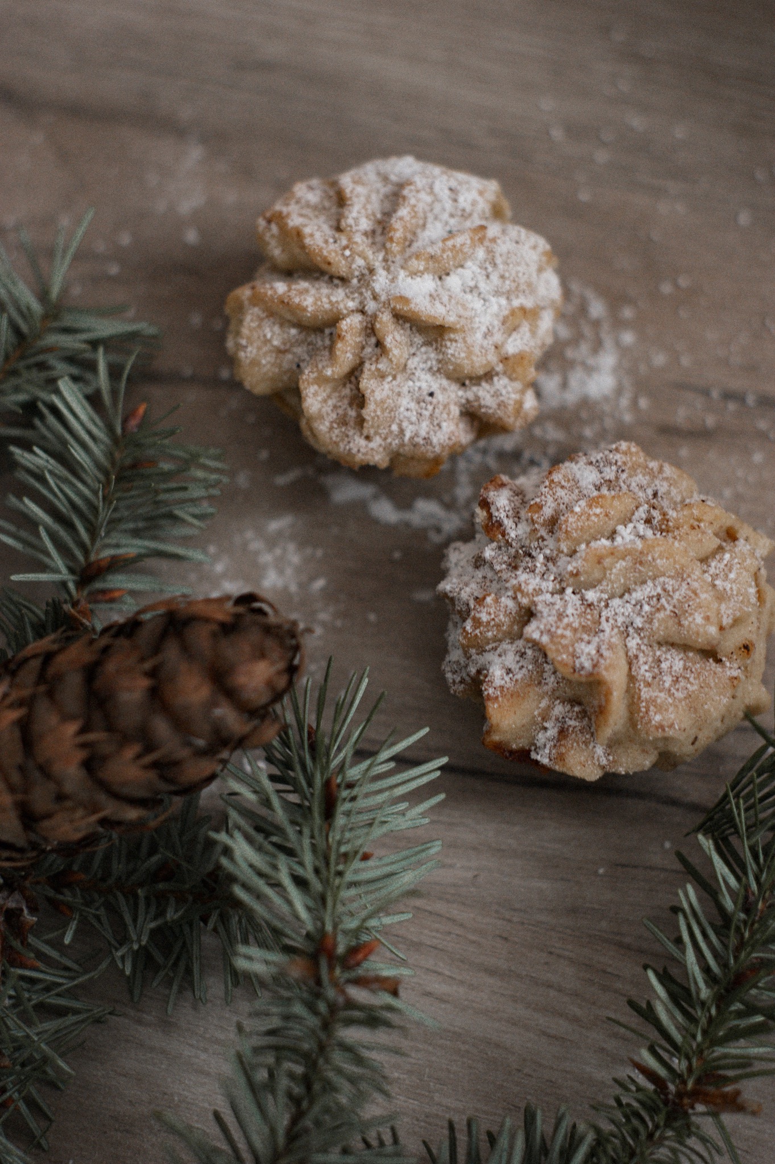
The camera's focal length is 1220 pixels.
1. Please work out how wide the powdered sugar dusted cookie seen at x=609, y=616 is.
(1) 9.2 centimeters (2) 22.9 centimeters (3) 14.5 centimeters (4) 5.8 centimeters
(4)
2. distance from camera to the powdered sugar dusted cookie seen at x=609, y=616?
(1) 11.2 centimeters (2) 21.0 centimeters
(2)
